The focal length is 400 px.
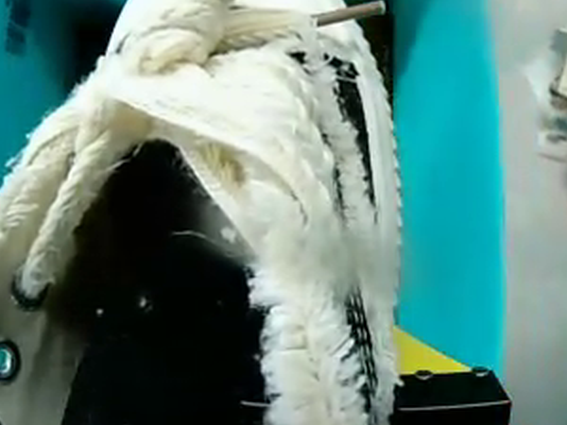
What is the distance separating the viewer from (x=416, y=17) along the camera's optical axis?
23.7 centimetres

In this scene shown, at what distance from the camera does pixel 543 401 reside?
1102 millimetres

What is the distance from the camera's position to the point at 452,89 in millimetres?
197

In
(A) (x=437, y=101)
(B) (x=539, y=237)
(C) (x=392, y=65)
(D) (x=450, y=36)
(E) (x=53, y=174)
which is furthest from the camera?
(B) (x=539, y=237)

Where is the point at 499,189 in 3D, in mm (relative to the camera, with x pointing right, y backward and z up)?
(99, -165, 10)

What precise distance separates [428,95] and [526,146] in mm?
1045

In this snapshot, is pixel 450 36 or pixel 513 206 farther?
pixel 513 206

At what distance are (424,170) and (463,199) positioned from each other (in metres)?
0.052

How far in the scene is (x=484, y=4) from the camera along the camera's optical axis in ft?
0.521

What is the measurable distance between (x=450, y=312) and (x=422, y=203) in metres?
0.074

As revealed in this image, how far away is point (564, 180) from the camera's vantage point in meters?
1.039

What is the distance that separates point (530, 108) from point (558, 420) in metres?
1.178

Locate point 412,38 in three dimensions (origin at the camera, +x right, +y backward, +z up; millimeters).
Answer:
(84, -244, 120)

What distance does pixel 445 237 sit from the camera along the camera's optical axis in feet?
0.708

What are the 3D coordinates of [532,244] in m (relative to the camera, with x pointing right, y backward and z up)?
(0.763, -1.067, -0.110)

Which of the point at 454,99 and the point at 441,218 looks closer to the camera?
the point at 454,99

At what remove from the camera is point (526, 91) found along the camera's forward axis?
1028 millimetres

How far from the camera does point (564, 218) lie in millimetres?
1049

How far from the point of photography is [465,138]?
187mm

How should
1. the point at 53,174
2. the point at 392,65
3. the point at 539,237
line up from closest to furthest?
the point at 53,174, the point at 392,65, the point at 539,237

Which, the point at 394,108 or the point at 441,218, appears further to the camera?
the point at 394,108

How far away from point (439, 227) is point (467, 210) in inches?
1.36
